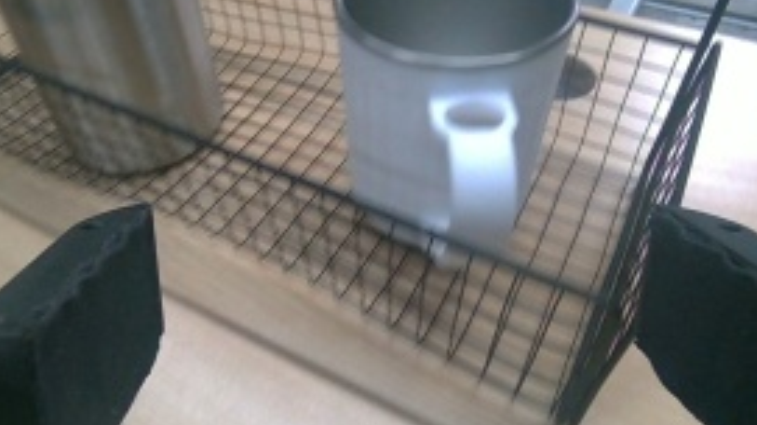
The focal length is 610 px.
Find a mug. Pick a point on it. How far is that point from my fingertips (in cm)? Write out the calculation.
Where the fingertips would meet: pixel (393, 236), depth ≈ 11.2 cm
Mug: pixel (456, 9), depth ≈ 26.3 cm
Ahead = object depth - fingertip depth = 26.3 - 11.2 = 15.1 cm
Right of the fingertips ≈ 3.9 cm
Down from the fingertips ≈ -8.9 cm
Total distance = √(ahead² + right² + down²) = √(15.1² + 3.9² + (-8.9)²) = 18.0 cm
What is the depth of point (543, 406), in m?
0.219
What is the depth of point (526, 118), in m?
0.212
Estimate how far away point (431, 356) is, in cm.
23.4
